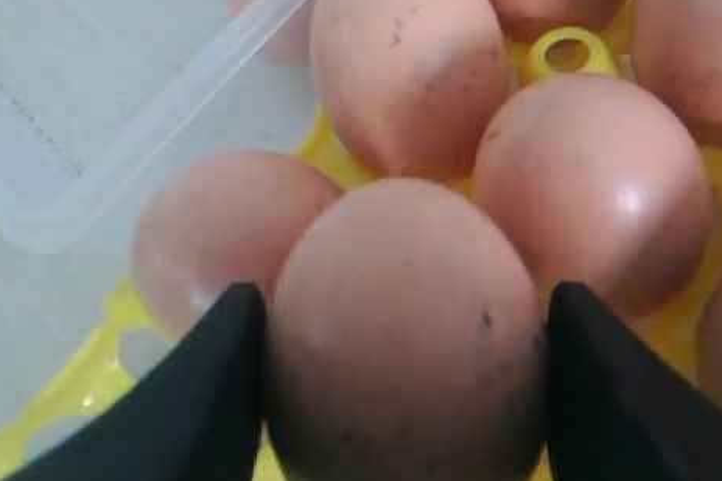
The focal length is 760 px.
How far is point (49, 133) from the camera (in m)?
0.254
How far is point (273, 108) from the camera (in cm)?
23.4
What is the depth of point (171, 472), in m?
0.075
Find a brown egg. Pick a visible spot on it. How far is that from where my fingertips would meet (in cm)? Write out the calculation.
Where the fingertips would meet: pixel (408, 338), depth ≈ 12.0 cm
Brown egg: pixel (405, 354), depth ≈ 9.4 cm
Forward = object depth − fingertip depth = 9.4 − 12.0 = -2.6 cm
Right of the fingertips ≈ 0.0 cm
Down from the fingertips ≈ -0.5 cm
Total distance = √(forward² + right² + down²) = √((-2.6)² + 0.0² + (-0.5)²) = 2.6 cm
